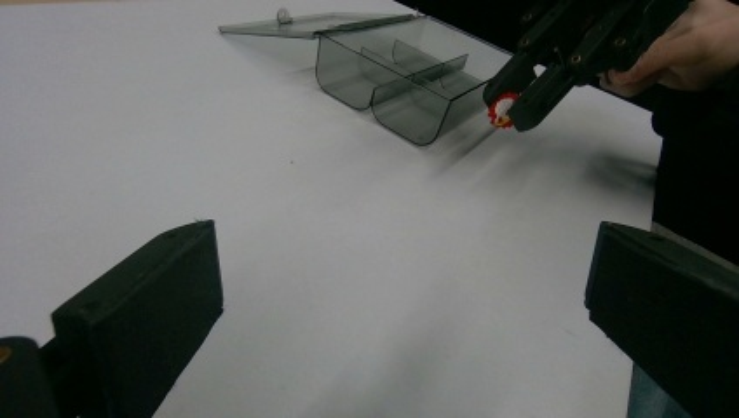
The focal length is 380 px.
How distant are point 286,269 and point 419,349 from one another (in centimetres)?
7.1

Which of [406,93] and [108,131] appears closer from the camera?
[108,131]

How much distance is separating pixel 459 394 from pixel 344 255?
8.3cm

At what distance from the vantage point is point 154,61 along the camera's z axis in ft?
0.971

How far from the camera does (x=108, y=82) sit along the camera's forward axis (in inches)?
10.26

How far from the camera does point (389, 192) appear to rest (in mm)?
242

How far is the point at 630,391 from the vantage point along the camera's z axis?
0.577 feet

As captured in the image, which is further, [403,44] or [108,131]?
[403,44]

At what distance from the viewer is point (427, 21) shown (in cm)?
41.4

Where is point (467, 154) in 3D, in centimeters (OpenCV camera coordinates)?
(8.0, -4.3, 30.2)

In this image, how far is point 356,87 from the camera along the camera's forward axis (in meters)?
0.300

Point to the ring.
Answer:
(501,110)

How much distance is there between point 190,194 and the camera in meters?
0.202

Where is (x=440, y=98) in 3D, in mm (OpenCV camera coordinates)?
(51, -77, 263)

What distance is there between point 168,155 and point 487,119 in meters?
0.276

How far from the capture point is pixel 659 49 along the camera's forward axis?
0.250 meters

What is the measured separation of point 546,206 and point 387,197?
0.402 ft

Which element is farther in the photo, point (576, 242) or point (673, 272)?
point (576, 242)
